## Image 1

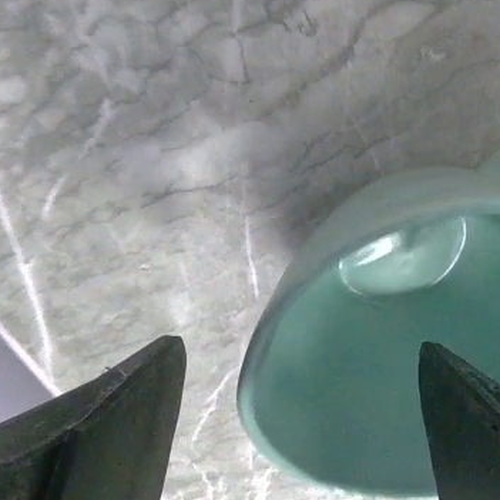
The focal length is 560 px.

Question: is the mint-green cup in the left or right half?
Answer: right

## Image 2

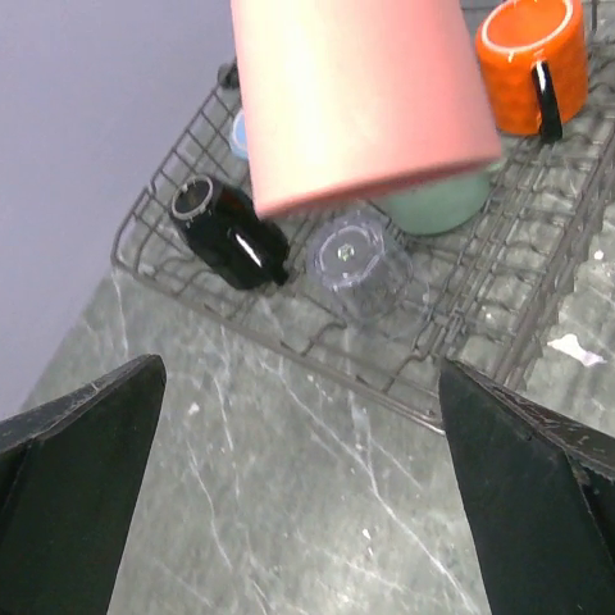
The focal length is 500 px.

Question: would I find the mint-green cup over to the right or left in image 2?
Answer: right

